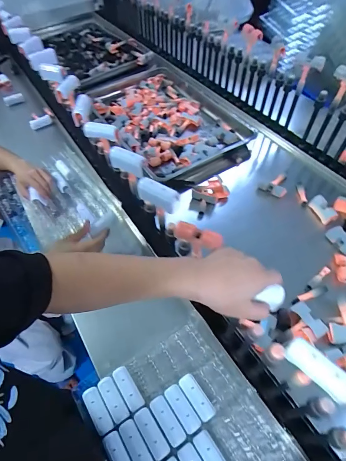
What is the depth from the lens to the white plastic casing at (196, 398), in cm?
50.6
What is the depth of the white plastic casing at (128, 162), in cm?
57.7
